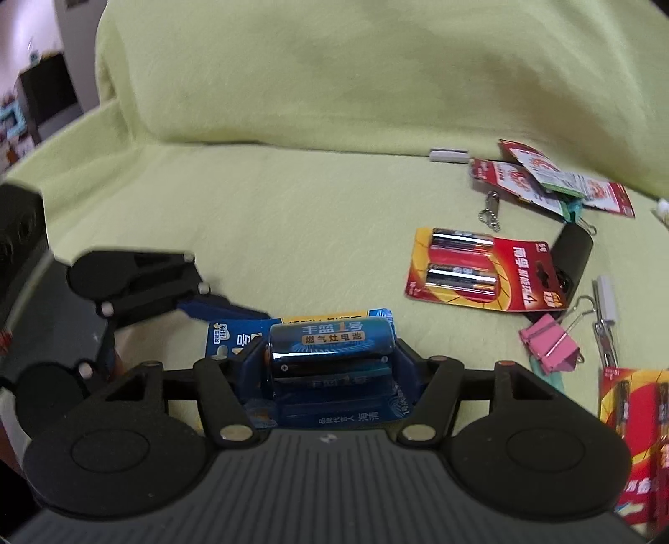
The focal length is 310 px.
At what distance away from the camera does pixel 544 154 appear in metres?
0.321

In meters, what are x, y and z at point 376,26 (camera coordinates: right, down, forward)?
(0.056, -0.273, 0.274)

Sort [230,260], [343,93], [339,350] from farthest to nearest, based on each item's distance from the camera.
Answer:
[343,93], [230,260], [339,350]

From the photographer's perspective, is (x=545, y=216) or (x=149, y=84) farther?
(x=149, y=84)

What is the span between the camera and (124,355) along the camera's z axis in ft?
0.642

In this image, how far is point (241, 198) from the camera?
0.334m

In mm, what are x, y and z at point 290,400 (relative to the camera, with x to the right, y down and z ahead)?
(-16, 59, 129)

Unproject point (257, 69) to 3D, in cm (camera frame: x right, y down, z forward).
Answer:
(-9.5, -27.1, 35.9)

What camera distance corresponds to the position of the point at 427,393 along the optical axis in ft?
0.238

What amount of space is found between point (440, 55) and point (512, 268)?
0.802ft

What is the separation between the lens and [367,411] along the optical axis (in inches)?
5.00

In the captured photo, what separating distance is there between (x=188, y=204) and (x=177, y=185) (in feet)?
0.268

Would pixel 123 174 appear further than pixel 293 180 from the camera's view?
Yes

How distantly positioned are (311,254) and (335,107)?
222 mm

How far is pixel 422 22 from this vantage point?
0.252m

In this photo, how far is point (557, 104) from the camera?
0.252 m

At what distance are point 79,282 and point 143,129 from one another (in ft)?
1.953

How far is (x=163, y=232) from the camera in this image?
1.012 ft

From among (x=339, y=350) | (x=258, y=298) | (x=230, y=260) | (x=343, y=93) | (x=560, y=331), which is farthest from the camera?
(x=343, y=93)

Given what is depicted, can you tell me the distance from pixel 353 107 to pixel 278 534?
0.400 m

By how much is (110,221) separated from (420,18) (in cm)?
47.2

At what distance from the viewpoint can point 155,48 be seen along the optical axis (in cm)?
40.2

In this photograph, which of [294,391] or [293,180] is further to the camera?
[293,180]
